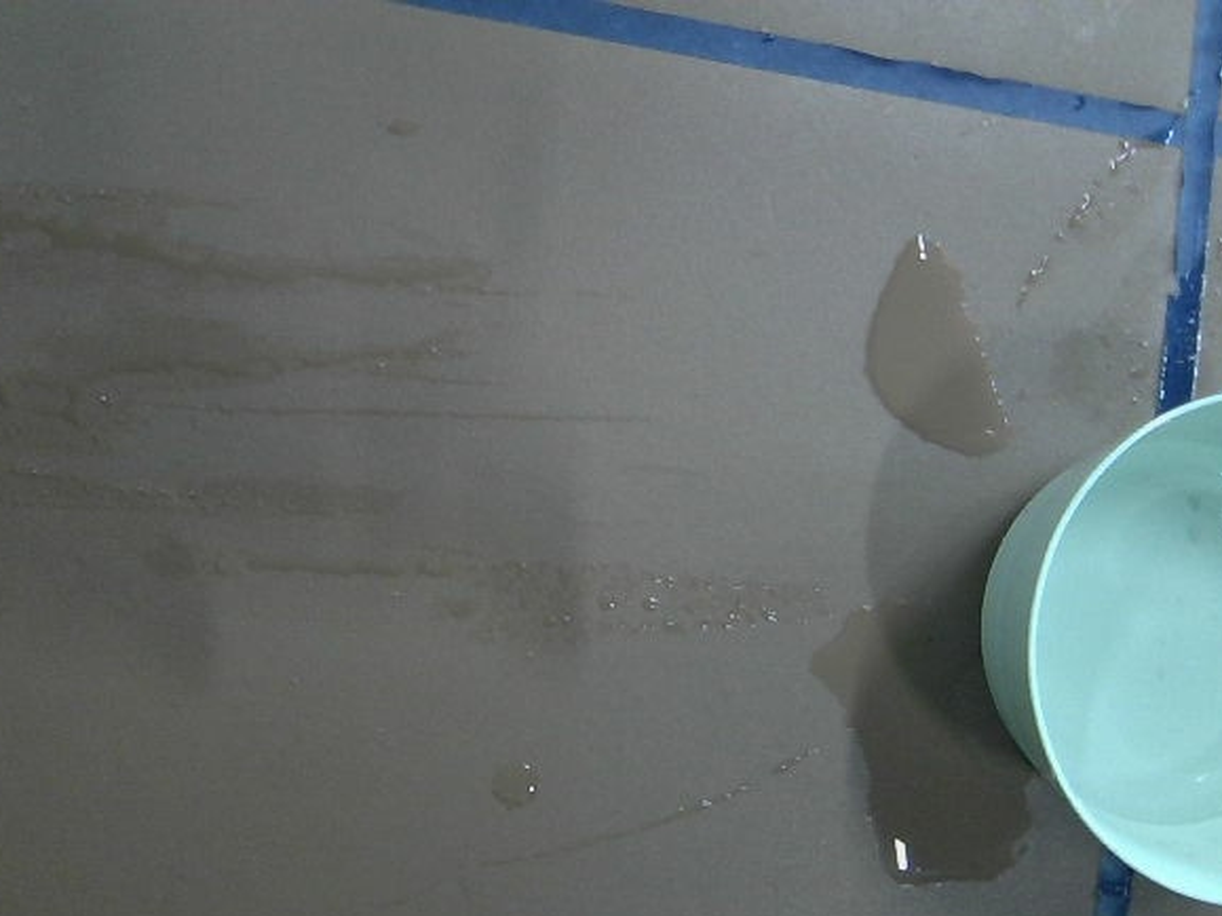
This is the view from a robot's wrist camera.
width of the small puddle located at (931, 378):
0.032m
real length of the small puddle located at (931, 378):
0.051m
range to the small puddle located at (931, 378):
0.266m
